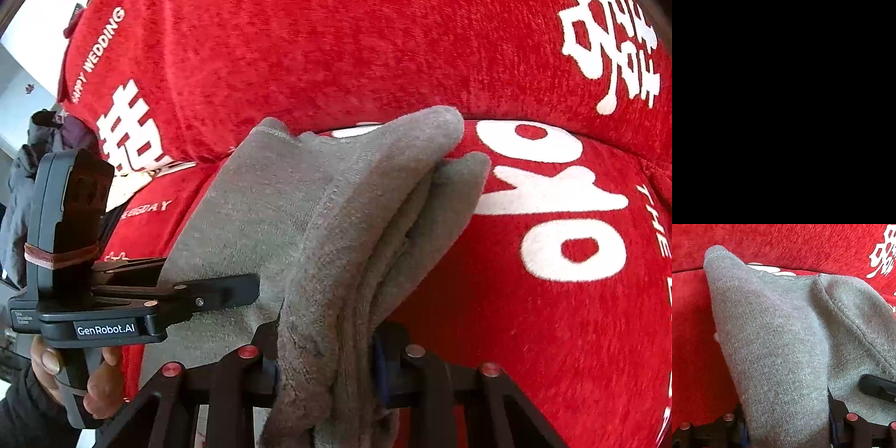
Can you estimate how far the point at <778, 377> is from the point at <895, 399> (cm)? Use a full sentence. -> The vector from the point at <895, 399> to the point at <778, 377> has a length of 9.9 centimeters.
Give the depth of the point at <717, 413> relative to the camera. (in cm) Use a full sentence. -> Looking through the camera, the point at <717, 413> is about 13.5 centimeters away.
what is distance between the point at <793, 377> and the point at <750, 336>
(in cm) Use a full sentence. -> The vector from the point at <793, 377> to the point at <750, 336> has a length of 3.7 centimeters.
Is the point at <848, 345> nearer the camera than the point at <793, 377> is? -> no
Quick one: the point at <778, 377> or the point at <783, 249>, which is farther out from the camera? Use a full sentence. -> Of the point at <783, 249> and the point at <778, 377>, the one sitting further away is the point at <783, 249>.
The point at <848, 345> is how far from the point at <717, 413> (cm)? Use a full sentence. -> The estimated distance from the point at <848, 345> to the point at <717, 413> is 15.2 centimeters.
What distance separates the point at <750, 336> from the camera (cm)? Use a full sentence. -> The photo places the point at <750, 336> at a depth of 9.4 centimeters.
